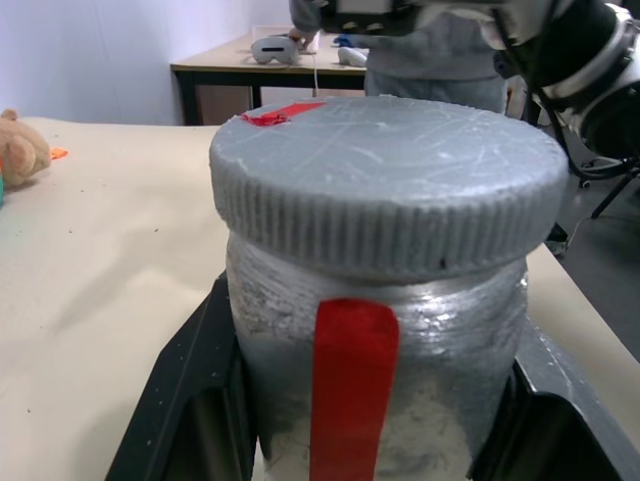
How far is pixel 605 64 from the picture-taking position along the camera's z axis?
0.248 metres

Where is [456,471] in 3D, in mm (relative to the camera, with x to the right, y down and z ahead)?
(22, 38, 65)

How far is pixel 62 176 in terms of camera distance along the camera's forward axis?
0.463 m

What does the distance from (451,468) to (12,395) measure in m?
0.245

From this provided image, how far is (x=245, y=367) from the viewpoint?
0.063 m

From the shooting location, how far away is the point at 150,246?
0.340 m

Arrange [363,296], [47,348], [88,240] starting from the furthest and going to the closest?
[88,240]
[47,348]
[363,296]

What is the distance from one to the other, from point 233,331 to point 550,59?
0.916ft

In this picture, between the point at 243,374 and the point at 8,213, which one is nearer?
the point at 243,374

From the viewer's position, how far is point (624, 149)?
267mm

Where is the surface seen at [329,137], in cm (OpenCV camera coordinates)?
(0.1, -1.6, 6.1)

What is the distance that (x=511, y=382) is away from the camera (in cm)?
6.2

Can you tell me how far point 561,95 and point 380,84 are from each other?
70.1 centimetres

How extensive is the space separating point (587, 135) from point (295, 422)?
0.988ft

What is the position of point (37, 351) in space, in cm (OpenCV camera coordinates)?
(-17.0, 6.7, 23.9)

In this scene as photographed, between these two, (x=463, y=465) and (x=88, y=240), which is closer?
(x=463, y=465)

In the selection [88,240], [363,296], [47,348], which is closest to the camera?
[363,296]

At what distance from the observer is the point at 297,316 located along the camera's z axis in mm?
55

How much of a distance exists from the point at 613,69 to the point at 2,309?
16.82 inches

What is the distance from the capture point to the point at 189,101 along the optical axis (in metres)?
1.213

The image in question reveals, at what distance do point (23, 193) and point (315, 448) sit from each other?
19.08 inches

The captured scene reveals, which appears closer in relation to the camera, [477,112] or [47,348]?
[477,112]

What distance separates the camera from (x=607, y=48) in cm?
24.5
